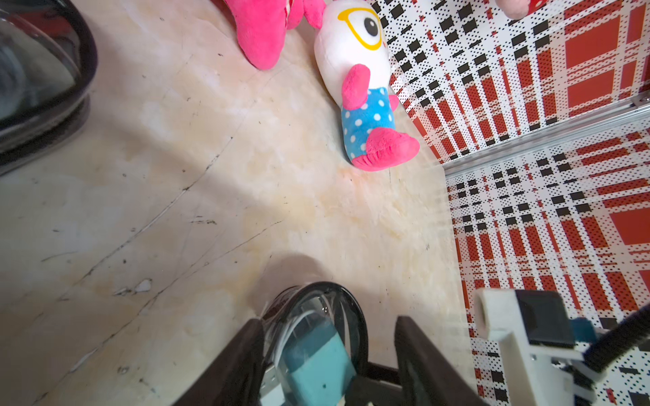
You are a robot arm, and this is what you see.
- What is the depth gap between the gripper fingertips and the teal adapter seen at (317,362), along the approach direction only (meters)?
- 0.024 m along the approach axis.
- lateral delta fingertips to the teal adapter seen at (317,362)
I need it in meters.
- 0.007 m left or so.
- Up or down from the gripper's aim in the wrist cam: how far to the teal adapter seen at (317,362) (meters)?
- Nudge it 0.064 m down.
